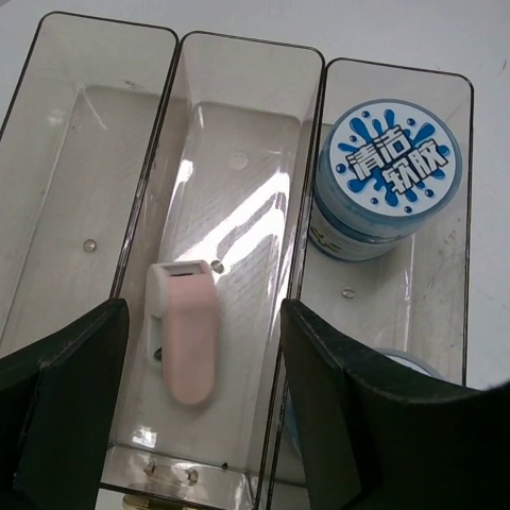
Checking the pink eraser at <182, 298> against the blue-and-white round container at <390, 164>, the one nearer my gripper is the pink eraser.
